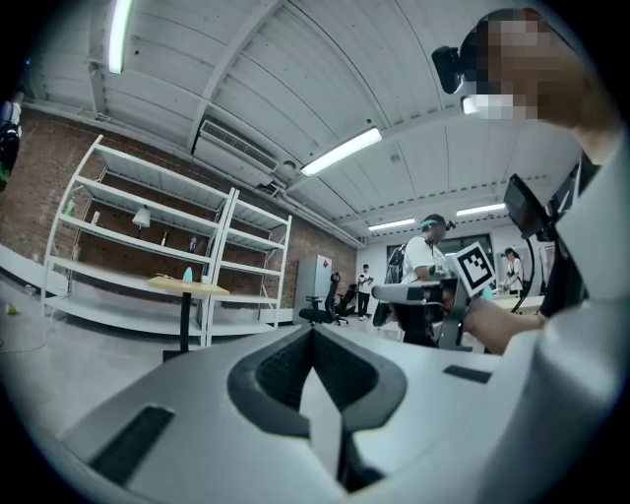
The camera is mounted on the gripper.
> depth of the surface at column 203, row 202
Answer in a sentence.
Seen from the camera, the surface at column 203, row 202 lies at a depth of 6.1 ft.
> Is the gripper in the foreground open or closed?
The gripper looks partly open, with a gap between its jaws.
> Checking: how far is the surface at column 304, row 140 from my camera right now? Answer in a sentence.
The surface at column 304, row 140 appears at a camera distance of 6.3 ft.
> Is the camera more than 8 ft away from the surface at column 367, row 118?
nope
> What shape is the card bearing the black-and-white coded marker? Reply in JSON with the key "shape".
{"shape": "square"}
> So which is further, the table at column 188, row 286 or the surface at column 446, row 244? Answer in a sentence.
Between the surface at column 446, row 244 and the table at column 188, row 286, the one that lies farther from the camera is the surface at column 446, row 244.
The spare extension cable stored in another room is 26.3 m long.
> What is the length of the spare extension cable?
26.3 m
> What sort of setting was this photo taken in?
An indoor workshop or warehouse-like room
